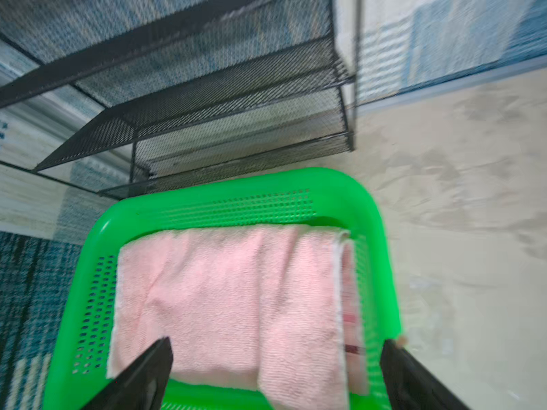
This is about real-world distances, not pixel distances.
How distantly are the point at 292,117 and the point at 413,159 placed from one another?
197 mm

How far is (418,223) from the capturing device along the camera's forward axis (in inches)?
11.05

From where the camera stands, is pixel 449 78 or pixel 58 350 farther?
pixel 449 78

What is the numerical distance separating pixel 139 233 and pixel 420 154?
0.415 m

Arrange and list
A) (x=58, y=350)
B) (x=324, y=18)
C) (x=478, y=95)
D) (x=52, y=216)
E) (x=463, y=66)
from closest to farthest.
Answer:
(x=324, y=18) → (x=58, y=350) → (x=478, y=95) → (x=463, y=66) → (x=52, y=216)

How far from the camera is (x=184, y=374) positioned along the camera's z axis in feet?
0.963

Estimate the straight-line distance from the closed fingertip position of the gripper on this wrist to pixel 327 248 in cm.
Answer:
17.1

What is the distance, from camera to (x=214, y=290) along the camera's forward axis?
1.035ft

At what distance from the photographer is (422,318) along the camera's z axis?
25.3cm

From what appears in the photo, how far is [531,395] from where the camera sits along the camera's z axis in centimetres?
21.3

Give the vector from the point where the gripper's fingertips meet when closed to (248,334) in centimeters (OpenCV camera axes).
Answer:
(-3.1, 9.9, 18.9)

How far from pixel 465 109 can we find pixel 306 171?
247mm

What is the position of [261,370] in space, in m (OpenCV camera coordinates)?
(-0.012, 0.167, 0.253)

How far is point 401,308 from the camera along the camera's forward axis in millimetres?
262

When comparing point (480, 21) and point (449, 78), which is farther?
point (449, 78)

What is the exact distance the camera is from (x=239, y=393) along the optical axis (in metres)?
0.287

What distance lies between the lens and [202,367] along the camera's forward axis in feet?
0.952

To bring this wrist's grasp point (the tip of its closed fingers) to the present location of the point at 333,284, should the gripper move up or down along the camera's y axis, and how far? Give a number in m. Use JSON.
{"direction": "down", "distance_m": 0.035}

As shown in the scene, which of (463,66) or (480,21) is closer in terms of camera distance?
(480,21)

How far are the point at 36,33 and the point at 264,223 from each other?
1.068 feet

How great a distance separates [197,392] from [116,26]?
1.368ft

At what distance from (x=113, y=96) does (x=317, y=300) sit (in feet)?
1.248

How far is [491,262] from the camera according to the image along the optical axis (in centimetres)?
24.8

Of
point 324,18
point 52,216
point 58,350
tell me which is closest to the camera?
point 324,18

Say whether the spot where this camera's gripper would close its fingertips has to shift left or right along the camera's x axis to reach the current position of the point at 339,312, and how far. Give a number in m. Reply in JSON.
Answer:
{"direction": "right", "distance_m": 0.073}

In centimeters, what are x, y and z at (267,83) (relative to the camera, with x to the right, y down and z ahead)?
(-0.8, -15.7, 31.2)

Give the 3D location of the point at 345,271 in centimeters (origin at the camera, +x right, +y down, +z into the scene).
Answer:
(8.2, 7.0, 26.2)
